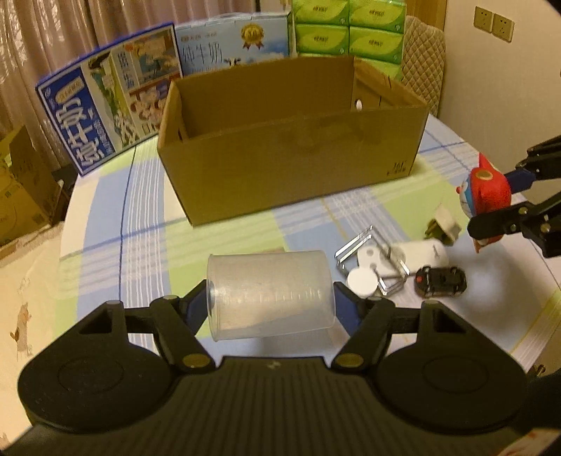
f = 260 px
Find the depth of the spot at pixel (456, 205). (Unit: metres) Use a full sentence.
The estimated depth of the spot at pixel (456, 205) from the camera is 0.335m.
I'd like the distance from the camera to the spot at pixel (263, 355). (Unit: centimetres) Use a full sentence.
Measured from the camera, the spot at pixel (263, 355) is 23.4cm away.
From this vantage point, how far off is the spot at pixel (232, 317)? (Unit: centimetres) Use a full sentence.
From the lens, the spot at pixel (232, 317) is about 13.1cm away.
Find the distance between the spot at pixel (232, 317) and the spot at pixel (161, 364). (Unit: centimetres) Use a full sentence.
The distance from the spot at pixel (232, 317) to the spot at pixel (161, 364) is 7.8cm.
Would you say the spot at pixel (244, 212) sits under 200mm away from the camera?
no
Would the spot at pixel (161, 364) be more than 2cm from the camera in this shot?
yes
